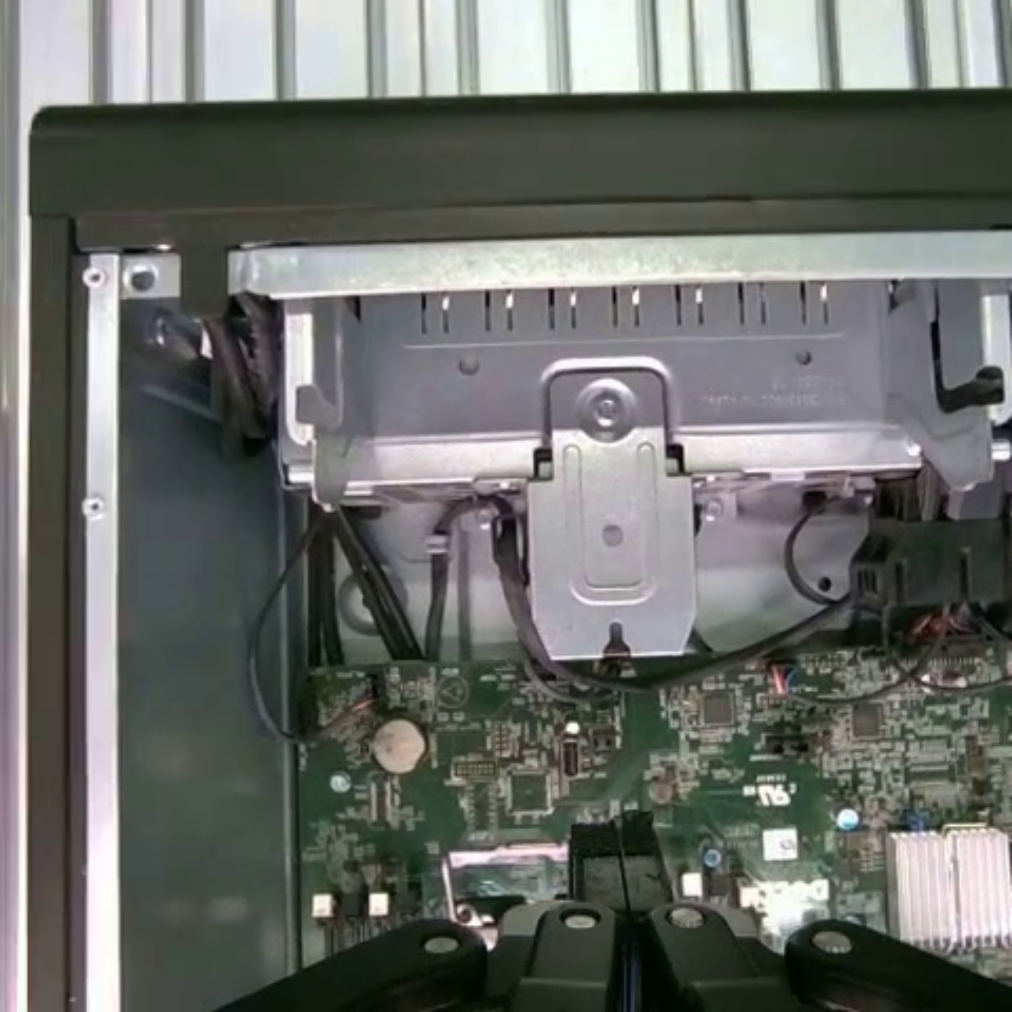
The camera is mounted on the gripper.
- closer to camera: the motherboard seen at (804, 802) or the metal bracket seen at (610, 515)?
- the metal bracket
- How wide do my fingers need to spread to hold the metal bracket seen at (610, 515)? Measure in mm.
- 48 mm
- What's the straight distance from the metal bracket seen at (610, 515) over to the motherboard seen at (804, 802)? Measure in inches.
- 6.2 in
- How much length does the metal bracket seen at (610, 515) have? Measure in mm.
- 82 mm
